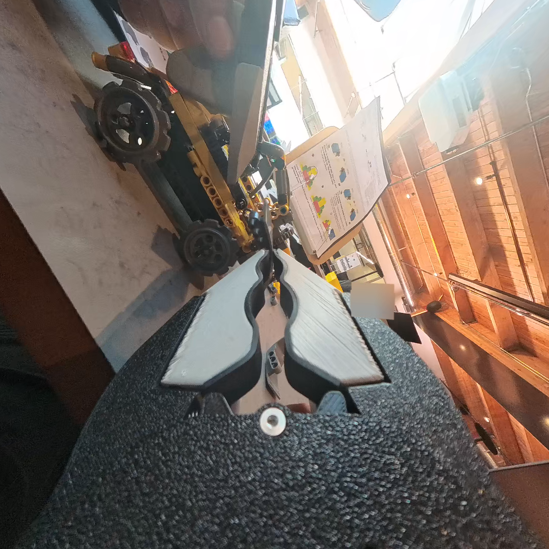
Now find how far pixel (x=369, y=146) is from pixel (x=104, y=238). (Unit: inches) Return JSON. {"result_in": 31.3}
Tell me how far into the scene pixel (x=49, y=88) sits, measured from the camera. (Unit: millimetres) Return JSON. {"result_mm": 109}
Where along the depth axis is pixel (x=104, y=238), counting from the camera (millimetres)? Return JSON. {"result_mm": 105}
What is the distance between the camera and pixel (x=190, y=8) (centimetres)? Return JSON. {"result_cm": 12.3}
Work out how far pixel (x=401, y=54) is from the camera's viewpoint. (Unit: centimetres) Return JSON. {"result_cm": 497.2}
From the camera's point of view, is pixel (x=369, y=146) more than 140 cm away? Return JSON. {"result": false}
